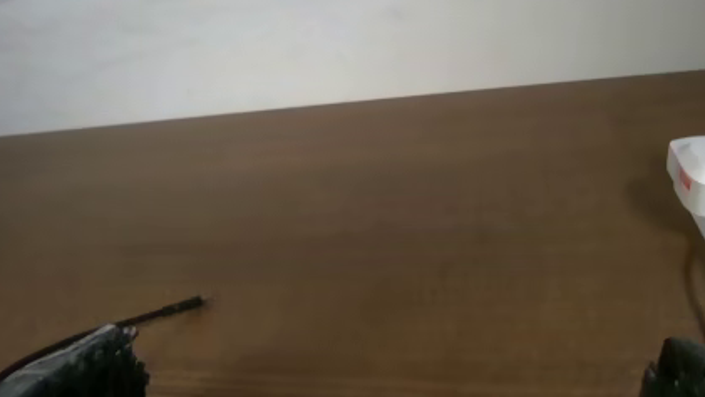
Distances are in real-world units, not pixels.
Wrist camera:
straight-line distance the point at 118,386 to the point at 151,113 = 0.646 m
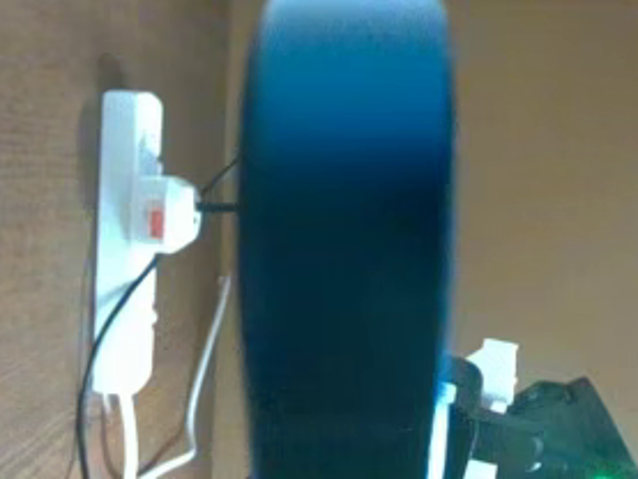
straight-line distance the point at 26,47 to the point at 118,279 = 0.171 m
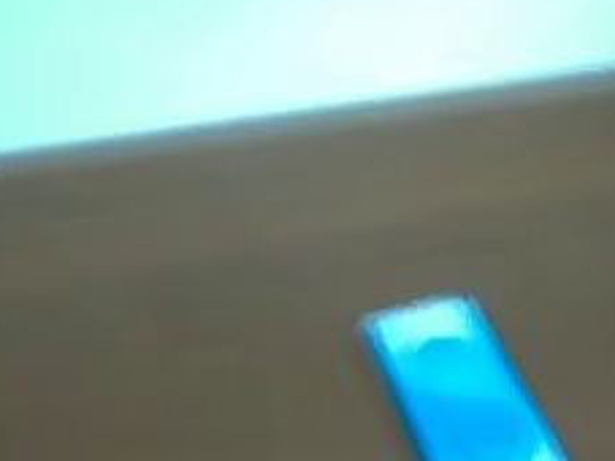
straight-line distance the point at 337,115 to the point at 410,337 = 0.235 m
